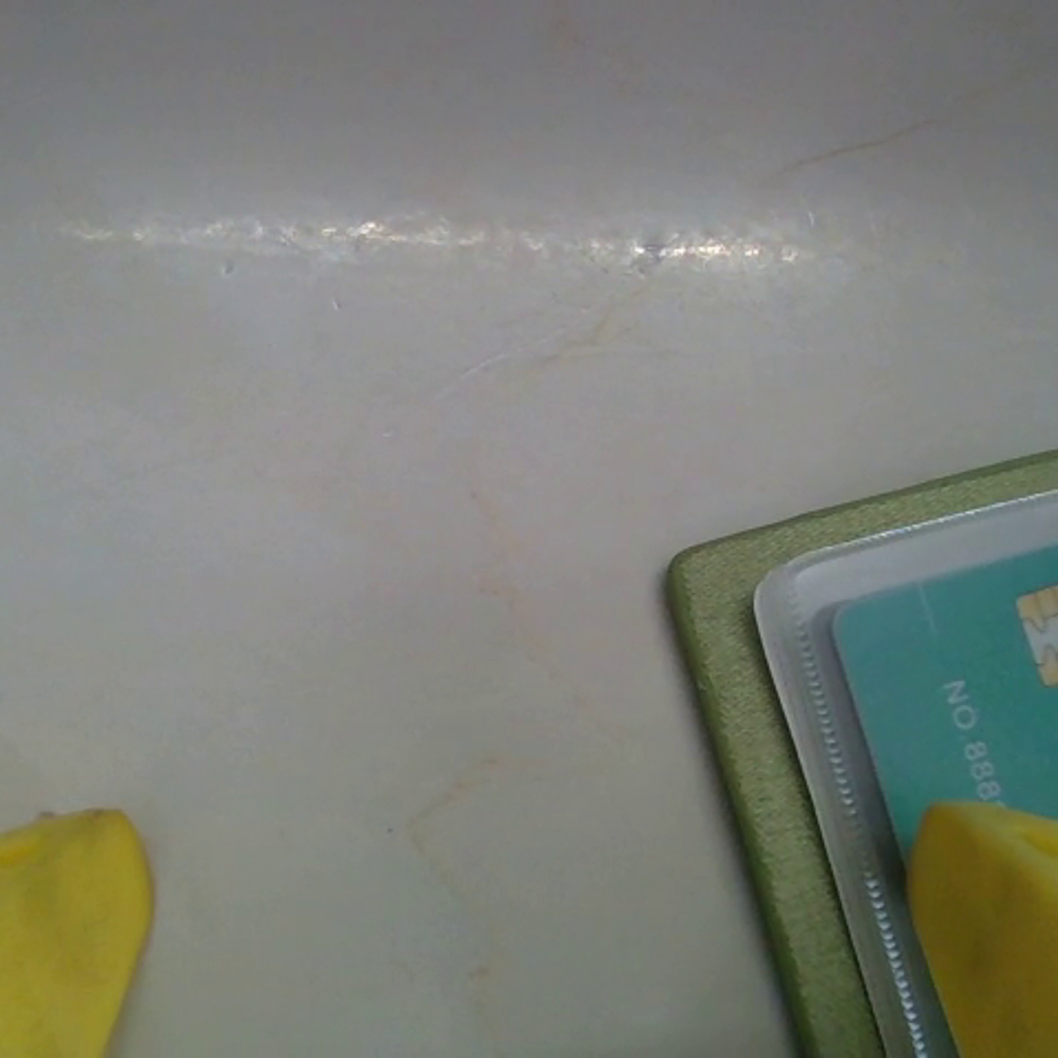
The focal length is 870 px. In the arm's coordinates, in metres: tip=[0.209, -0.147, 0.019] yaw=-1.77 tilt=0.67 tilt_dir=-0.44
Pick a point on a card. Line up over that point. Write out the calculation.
Card: pixel (1037, 706)
Going straight down, the gripper lands at: (513, 841)
Offset right in the image ≈ 0.059 m
Offset up in the image ≈ 0.014 m
Image right, in the arm's axes = (cos(yaw), sin(yaw)) = (cos(-1.77), sin(-1.77)) = (-0.198, -0.980)
Image up, in the arm's axes = (-sin(yaw), cos(yaw)) = (0.980, -0.198)
Move = offset right × image right + offset up × image up = 0.059 × (-0.198, -0.980) + 0.014 × (0.980, -0.198) = (0.002, -0.061) m
New position = tip + move = (0.209, -0.147) + (0.002, -0.061) = (0.211, -0.208) m
Distance to move = √(0.002² + (-0.061)²) = 0.061 m
Lined up before moving (within 0.02 m)? 0.061 ≥ 0.02, so no
